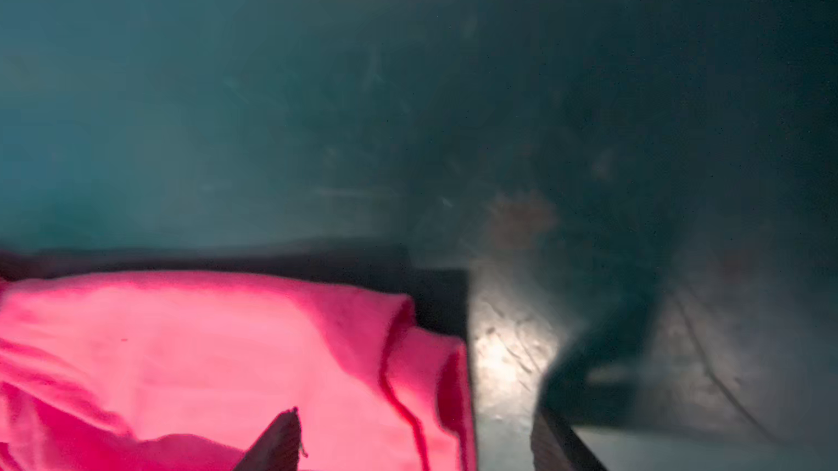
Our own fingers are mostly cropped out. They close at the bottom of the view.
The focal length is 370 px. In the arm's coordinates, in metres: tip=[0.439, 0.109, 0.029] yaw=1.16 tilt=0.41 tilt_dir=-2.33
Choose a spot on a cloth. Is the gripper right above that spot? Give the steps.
Cloth: pixel (79, 401)
Spot straight below the gripper: (413, 417)
Error right in the picture: about -0.165 m
Error up in the picture: about -0.048 m, after correcting for the viewing angle (in raw pixels, the point is above the landing spot)
Picture right, in the arm's axes = (cos(yaw), sin(yaw)) = (cos(1.16), sin(1.16)) = (0.399, 0.917)
Picture up, in the arm's axes = (-sin(yaw), cos(yaw)) = (-0.917, 0.399)
Move = error right * picture right + error up * picture up = -0.165 * (0.399, 0.917) + (-0.048) * (-0.917, 0.399) = (-0.022, -0.170) m
Goal = tip + move = (0.439, 0.109) + (-0.022, -0.170) = (0.417, -0.061) m
Length of the move = sqrt((-0.022)^2 + (-0.170)^2) = 0.171 m
Lined up (within 0.02 m)? 0.171 >= 0.02, so no
